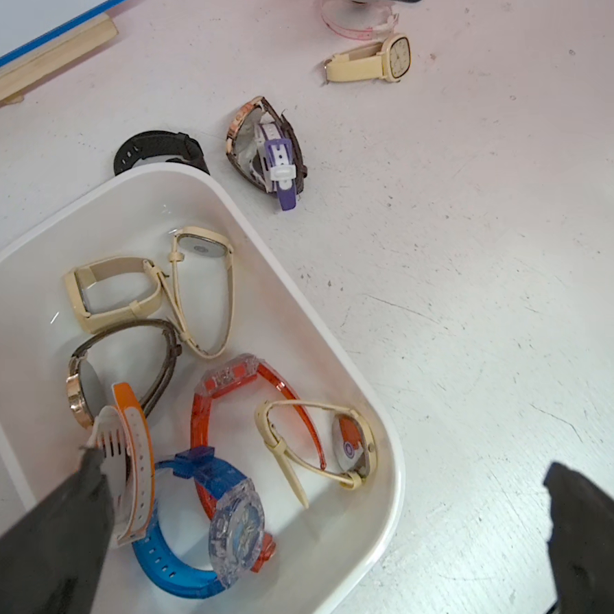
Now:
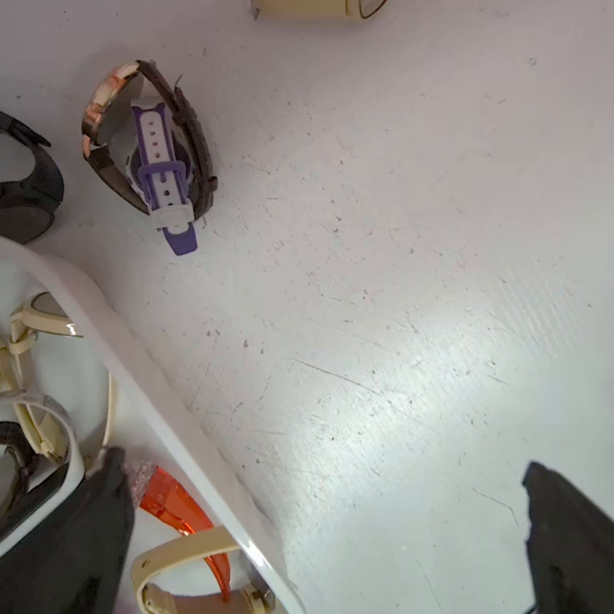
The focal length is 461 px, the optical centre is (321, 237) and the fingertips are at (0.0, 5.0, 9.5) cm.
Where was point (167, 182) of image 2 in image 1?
[281, 150]
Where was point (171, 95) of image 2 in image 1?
[279, 117]
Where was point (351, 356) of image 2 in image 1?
[410, 292]
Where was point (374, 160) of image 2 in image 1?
[411, 160]
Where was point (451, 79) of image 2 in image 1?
[458, 111]
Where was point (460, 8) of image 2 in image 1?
[457, 72]
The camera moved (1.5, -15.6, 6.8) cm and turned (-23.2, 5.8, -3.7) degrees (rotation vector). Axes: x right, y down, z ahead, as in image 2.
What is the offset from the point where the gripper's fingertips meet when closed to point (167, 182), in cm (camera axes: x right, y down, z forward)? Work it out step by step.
Same point in image 1: (281, 150)
Lens distortion: small
Without the rotation = (281, 150) rotated by (23.2, -5.8, 3.7) degrees = (235, -81)
Parallax in y = -81 - 182 = -263 px
Pixels from centre = -81 - 237 = -318 px
Depth = (focal length * move down - pixels from centre * move ahead) / parallax = (461 * (-15.6) - (-318) * 6.8) / (-263) = (-7191.6 - (-2162.4)) / (-263) = -5029.2 / (-263) = 19.1 cm
Right of the camera ~ -6.4 cm
Down from the camera ~ -2.1 cm
From the fingertips = (right, down, depth) - fingertips = (-6.4, -2.1, 19.1) - (0.0, 5.0, 9.5) = (-6.4, -7.1, 9.6) cm
Would the fingertips close on that exact spot? no
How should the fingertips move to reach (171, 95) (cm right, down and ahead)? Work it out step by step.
Same point in image 1: (279, 117)
Lens distortion: small
Without the rotation = (279, 117) rotated by (23.2, -5.8, 3.7) degrees = (232, -130)
Parallax in y = -130 - 95 = -225 px
Pixels from centre = -130 - 237 = -367 px
Depth = (focal length * move down - pixels from centre * move ahead) / parallax = (461 * (-15.6) - (-367) * 6.8) / (-225) = (-7191.6 - (-2495.6)) / (-225) = -4696 / (-225) = 20.9 cm
Right of the camera ~ -6.8 cm
Down from the camera ~ -6.0 cm
From the fingertips = (right, down, depth) - fingertips = (-6.8, -6.0, 20.9) - (0.0, 5.0, 9.5) = (-6.8, -11.0, 11.4) cm
Would the fingertips close on that exact spot? no
